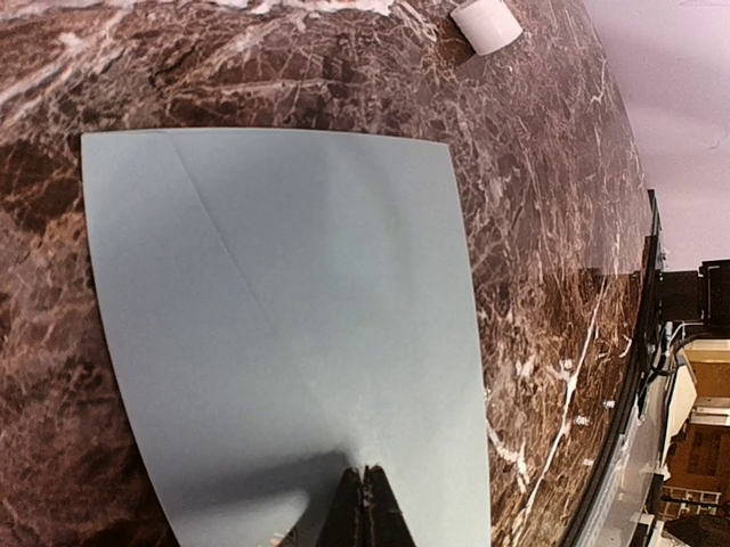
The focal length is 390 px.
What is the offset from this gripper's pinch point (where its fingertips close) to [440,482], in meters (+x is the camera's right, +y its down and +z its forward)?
(0.027, 0.018, 0.029)

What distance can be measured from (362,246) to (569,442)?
0.655ft

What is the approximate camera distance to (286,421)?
0.086 metres

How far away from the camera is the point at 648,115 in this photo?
0.406 metres

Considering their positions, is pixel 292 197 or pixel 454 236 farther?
pixel 454 236

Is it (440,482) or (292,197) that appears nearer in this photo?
(292,197)

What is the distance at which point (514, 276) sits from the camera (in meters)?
0.155

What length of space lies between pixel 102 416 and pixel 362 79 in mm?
109

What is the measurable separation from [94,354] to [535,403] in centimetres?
17.9

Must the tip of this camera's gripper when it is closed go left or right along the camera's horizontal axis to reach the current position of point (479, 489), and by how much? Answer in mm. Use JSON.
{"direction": "right", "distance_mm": 48}

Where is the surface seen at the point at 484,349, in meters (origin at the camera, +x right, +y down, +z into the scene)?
(0.048, 0.028, 0.139)

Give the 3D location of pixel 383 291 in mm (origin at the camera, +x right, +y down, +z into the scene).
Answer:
(8, 4, 106)

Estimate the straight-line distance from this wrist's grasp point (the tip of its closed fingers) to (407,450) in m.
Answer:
0.023

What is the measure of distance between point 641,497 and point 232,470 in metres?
0.736

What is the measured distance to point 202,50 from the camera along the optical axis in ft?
0.248

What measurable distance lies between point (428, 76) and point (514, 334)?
0.108m

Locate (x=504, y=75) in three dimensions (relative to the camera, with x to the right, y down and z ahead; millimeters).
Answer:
(73, -98, 166)

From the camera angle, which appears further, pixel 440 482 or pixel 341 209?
pixel 440 482

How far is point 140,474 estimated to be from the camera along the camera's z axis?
0.064 meters

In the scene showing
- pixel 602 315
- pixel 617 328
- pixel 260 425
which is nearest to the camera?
pixel 260 425

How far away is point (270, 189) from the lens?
0.086 meters

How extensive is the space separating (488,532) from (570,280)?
14.1cm

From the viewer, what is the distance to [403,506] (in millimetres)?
110

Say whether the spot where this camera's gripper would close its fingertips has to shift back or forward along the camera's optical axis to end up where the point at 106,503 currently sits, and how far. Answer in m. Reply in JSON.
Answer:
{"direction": "back", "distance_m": 0.034}

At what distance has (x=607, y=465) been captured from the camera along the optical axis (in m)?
0.276

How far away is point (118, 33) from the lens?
6.3cm

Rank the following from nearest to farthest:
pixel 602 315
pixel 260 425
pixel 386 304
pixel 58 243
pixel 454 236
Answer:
pixel 58 243 < pixel 260 425 < pixel 386 304 < pixel 454 236 < pixel 602 315
